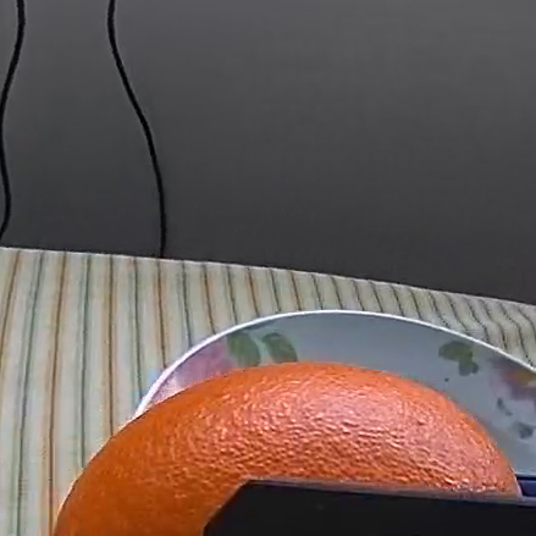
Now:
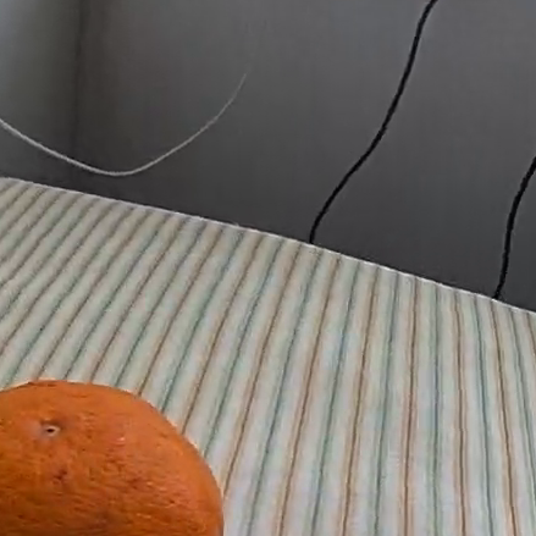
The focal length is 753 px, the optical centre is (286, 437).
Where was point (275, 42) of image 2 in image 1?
out of view
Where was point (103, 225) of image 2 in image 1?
out of view
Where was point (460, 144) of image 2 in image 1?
out of view
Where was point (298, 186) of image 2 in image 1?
out of view
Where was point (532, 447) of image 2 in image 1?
out of view
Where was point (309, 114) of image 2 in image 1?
out of view
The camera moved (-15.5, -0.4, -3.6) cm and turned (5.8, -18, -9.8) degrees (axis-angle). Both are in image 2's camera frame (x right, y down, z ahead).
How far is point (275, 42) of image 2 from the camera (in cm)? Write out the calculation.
Same point in image 1: out of view, so can't triangulate
Depth by eye ≈ 43.1 cm
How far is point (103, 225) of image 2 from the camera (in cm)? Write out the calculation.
Same point in image 1: out of view, so can't triangulate
Depth by eye ≈ 33.3 cm
